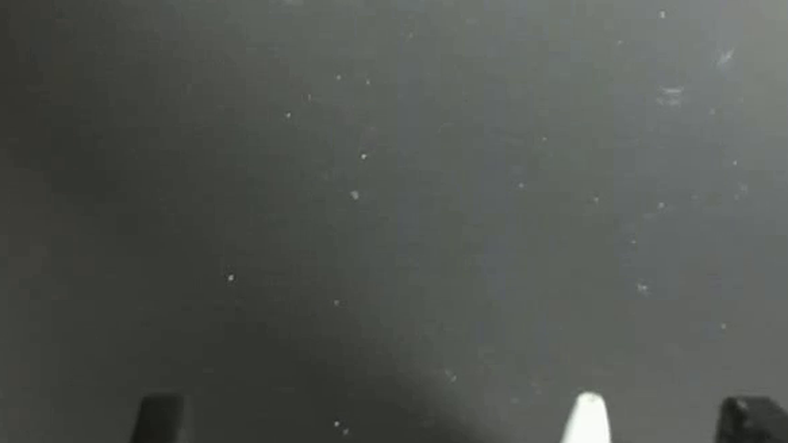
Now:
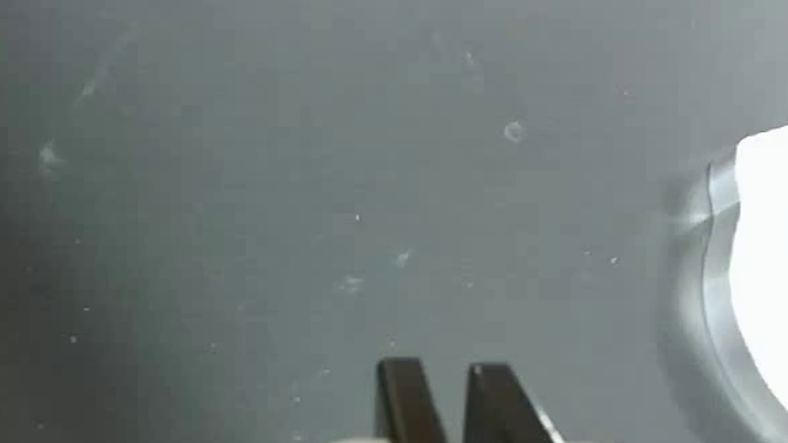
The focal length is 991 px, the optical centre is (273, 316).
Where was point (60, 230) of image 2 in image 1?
[315, 64]
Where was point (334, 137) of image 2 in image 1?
out of view
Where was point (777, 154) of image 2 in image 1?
out of view
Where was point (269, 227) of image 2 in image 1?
[560, 37]
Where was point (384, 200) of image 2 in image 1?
out of view
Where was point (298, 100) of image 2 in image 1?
out of view
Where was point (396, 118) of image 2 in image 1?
out of view
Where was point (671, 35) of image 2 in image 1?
out of view
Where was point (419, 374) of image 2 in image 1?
on the gripper
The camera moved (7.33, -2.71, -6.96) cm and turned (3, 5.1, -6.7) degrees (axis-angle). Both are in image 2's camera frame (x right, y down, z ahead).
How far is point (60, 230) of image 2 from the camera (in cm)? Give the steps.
In image 1: (315, 64)
Lens distortion: small
Without the rotation = (315, 64) rotated by (-3, -5.1, 6.7) degrees = (253, 120)
Shift in x = 253 - 60 = 193 px
Pixels from centre = 253 - 273 = -20 px
Depth = (focal length × move right - pixels from centre × move ahead) / shift = (991 × 7.33 - (-20) × (-6.96)) / 193 = (7264.03 - 139.2) / 193 = 7124.83 / 193 = 36.9 cm
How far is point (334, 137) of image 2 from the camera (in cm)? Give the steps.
In image 1: out of view, so can't triangulate
Depth ≈ 42.0 cm
